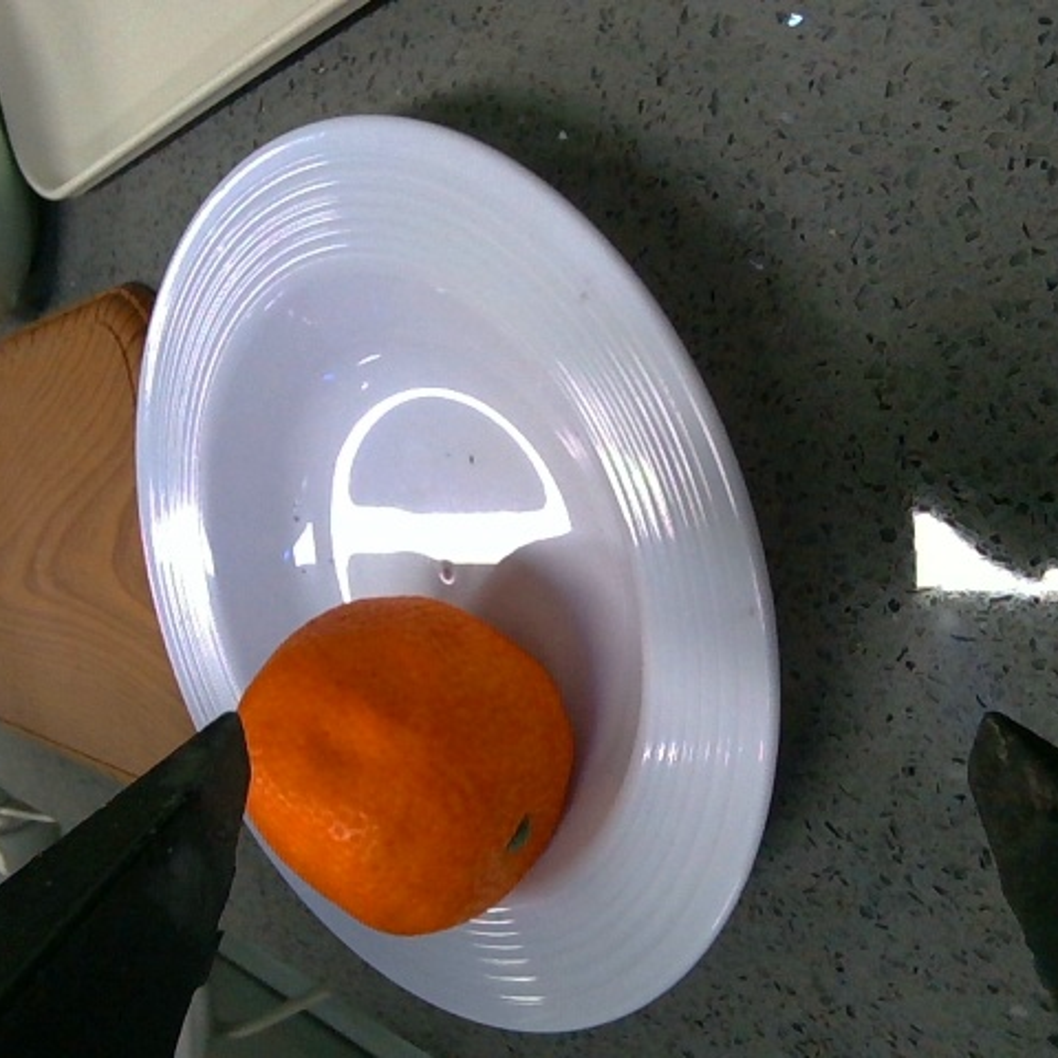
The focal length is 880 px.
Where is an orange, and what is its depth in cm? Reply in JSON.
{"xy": [408, 732], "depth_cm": 17.0}
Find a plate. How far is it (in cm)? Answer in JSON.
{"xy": [417, 386], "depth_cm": 22.3}
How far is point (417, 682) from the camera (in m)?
0.18
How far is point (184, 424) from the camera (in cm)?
25.7
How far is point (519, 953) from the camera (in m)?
0.21
